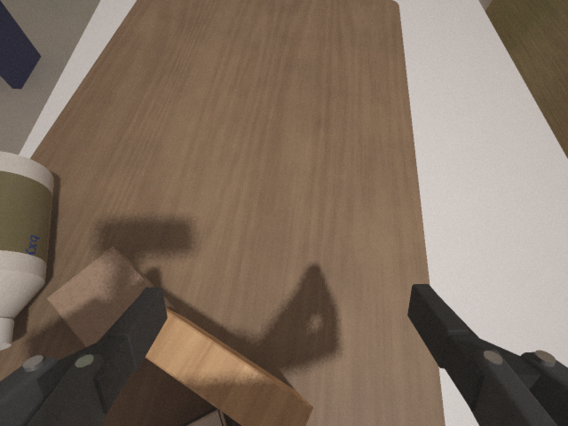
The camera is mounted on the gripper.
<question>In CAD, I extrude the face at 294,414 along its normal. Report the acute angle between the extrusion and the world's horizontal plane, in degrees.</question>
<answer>90</answer>
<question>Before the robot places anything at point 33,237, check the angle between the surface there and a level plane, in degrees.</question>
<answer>80</answer>
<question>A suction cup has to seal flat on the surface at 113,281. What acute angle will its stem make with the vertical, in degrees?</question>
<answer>0</answer>
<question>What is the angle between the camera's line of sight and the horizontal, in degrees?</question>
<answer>63</answer>
